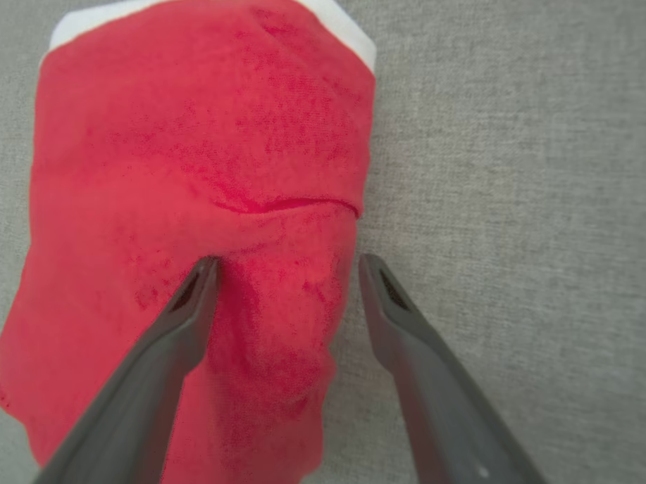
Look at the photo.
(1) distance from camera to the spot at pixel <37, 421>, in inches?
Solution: 4.6 in, roughly.
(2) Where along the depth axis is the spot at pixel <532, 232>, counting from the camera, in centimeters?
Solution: 11.7 cm or so.
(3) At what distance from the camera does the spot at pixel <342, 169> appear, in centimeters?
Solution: I'd say 10.2 cm.
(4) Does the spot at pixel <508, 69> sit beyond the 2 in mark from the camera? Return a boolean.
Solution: true
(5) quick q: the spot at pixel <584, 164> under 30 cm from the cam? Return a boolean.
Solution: true
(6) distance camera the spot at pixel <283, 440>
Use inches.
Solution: Close to 4.1 in.
